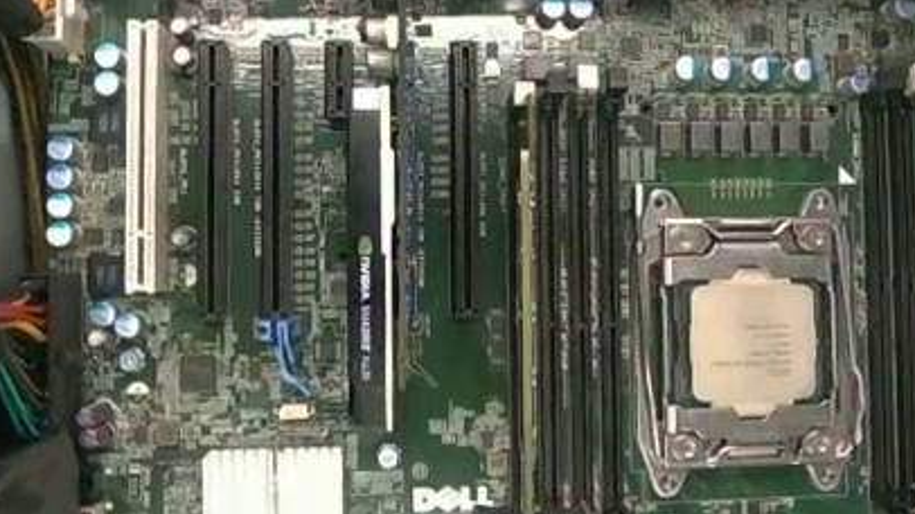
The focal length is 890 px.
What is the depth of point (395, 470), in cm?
29.3
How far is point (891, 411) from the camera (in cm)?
30.4
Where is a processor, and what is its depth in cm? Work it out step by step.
Pixel: (749, 341)
Endpoints: (752, 269), (752, 415)
Apparent size = 415 - 269 = 146 px
Real size ≈ 4.9 cm
Distance from the camera = focal length × real size / apparent size = 890 × 4.9 / 146 = 29.9 cm
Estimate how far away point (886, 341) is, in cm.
30.5
